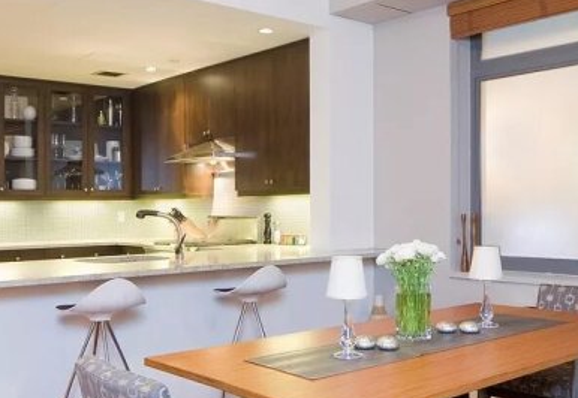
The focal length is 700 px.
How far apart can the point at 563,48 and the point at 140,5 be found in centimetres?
253

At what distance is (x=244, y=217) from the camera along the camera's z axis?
6.47 meters

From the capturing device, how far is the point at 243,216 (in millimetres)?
6459

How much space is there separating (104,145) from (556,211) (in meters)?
4.50

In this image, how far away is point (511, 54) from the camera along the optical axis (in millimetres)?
4452

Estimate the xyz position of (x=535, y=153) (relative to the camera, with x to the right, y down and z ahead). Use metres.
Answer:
(1.53, -0.28, 4.37)

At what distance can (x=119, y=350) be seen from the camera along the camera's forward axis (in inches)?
139

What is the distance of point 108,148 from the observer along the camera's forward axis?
7059 millimetres

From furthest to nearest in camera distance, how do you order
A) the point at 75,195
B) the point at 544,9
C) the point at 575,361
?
1. the point at 75,195
2. the point at 544,9
3. the point at 575,361

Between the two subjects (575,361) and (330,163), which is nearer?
(575,361)

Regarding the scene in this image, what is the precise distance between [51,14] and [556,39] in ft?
10.1

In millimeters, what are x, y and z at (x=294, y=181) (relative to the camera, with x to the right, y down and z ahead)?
(37, -128, 5226)

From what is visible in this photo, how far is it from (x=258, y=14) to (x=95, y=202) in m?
3.59

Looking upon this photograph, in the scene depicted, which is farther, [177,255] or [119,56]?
[119,56]

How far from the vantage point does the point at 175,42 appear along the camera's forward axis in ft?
16.9

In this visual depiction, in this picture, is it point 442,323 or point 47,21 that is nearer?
point 442,323

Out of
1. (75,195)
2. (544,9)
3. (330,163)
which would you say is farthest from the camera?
(75,195)

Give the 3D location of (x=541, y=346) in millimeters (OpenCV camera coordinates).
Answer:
(932, 546, 2583)

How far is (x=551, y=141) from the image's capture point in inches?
169

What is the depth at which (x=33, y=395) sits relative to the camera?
3.54 m

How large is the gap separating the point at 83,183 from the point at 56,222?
0.53 metres

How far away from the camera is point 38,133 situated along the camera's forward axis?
6547 mm

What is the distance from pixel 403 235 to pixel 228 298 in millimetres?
1381
